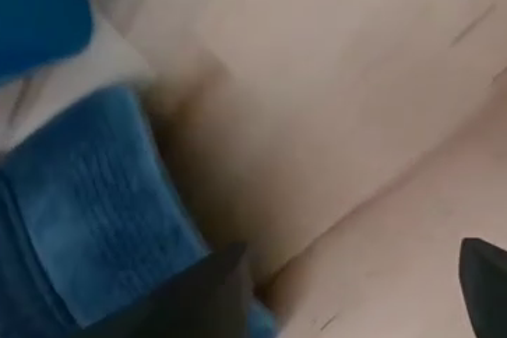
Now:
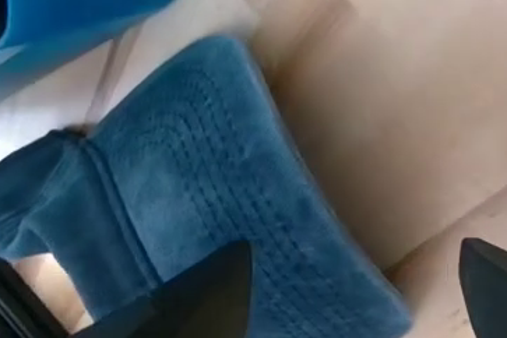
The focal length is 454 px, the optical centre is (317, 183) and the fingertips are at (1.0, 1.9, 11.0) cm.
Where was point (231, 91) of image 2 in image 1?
[123, 135]
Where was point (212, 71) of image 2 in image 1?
[109, 117]
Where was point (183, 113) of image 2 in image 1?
[83, 152]
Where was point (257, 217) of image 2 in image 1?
[140, 238]
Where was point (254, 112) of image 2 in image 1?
[141, 156]
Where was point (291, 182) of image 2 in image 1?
[166, 211]
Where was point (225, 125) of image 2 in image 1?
[116, 163]
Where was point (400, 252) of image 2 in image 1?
[271, 269]
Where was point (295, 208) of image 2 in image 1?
[169, 232]
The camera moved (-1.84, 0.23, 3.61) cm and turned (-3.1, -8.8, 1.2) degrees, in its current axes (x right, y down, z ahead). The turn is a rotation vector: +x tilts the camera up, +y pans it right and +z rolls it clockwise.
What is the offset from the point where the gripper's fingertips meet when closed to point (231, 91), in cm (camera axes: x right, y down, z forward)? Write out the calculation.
Match in image 1: (123, 135)
Lens distortion: small
Without the rotation = (123, 135) rotated by (3.1, 8.8, -1.2) degrees = (199, 116)
Parallax in x = 199 - 231 = -32 px
Pixels from centre = 199 - 317 = -118 px
Depth = (focal length * move right - pixels from centre * move ahead) / parallax = (454 * (-1.84) - (-118) * 3.61) / (-32) = (-835.36 - (-425.98)) / (-32) = -409.38 / (-32) = 12.8 cm
Right of the camera = (x - centre x) * depth / focal length = (231 - 317) * 12.8 / 454 = -2.4 cm
Down from the camera = (y - centre y) * depth / focal length = (91 - 183) * 12.8 / 454 = -2.6 cm
From the fingertips = (right, down, depth) - fingertips = (-2.4, -2.6, 12.8) - (1.0, 1.9, 11.0) = (-3.4, -4.5, 1.8) cm
Between the fingers? no
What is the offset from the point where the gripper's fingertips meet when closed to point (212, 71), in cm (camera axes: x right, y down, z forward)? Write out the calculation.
Match in image 1: (109, 117)
Lens distortion: small
Without the rotation = (109, 117) rotated by (3.1, 8.8, -1.2) degrees = (186, 100)
Parallax in y = 100 - 71 = 29 px
Pixels from centre = 100 - 183 = -83 px
Depth = (focal length * move down - pixels from centre * move ahead) / parallax = (454 * 0.23 - (-83) * 3.61) / 29 = (104.42 - (-299.63)) / 29 = 404.05 / 29 = 13.9 cm
Right of the camera = (x - centre x) * depth / focal length = (212 - 317) * 13.9 / 454 = -3.2 cm
Down from the camera = (y - centre y) * depth / focal length = (71 - 183) * 13.9 / 454 = -3.4 cm
From the fingertips = (right, down, depth) - fingertips = (-3.2, -3.4, 13.9) - (1.0, 1.9, 11.0) = (-4.2, -5.3, 2.9) cm
Between the fingers? no
